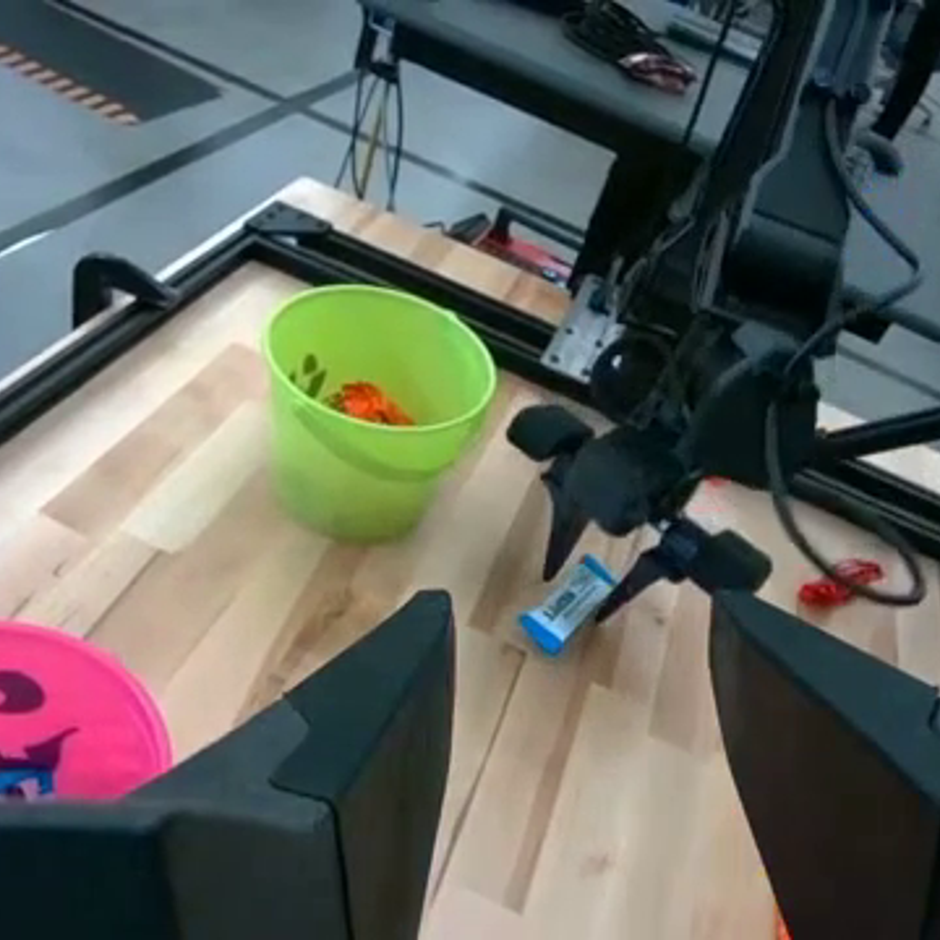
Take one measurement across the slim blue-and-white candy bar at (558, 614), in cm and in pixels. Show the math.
Real size ≈ 6.7 cm
Edge pixels: (533, 640), (603, 570)
Size in the image = √((603 - 533)² + (640 - 570)²) = 99 px
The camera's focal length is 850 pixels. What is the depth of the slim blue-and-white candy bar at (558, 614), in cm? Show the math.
Distance = focal length · real size / size in the image = 850 · 6.7 / 99 = 57.5 cm
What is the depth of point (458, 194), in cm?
293.5
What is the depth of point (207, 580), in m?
0.51
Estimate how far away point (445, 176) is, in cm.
299.9
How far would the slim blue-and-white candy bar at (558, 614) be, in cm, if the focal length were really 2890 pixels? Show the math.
Distance = focal length · real size / size in the image = 2890 · 6.7 / 99 = 195.6 cm
